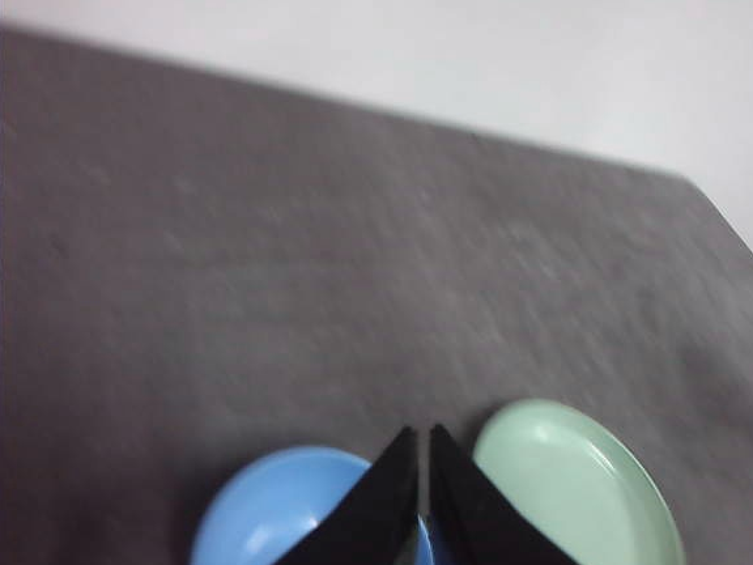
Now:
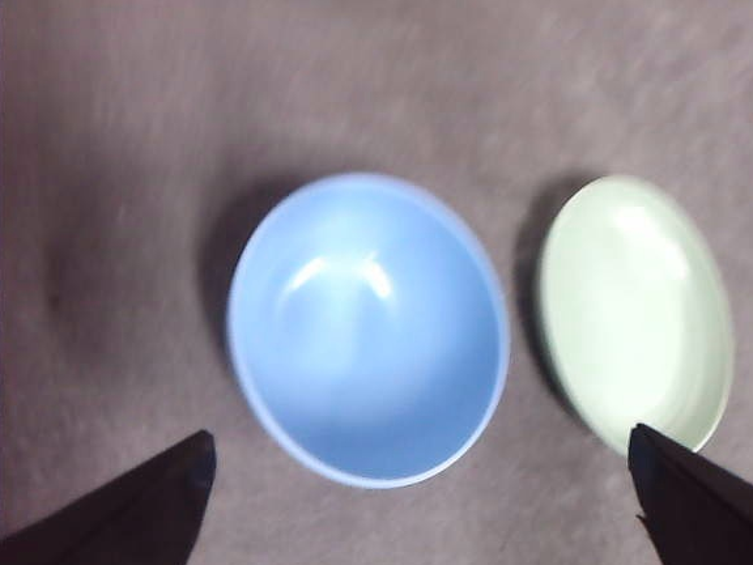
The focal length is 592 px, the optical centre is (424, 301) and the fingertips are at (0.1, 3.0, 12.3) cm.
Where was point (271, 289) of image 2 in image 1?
[228, 559]
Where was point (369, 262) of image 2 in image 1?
[312, 521]
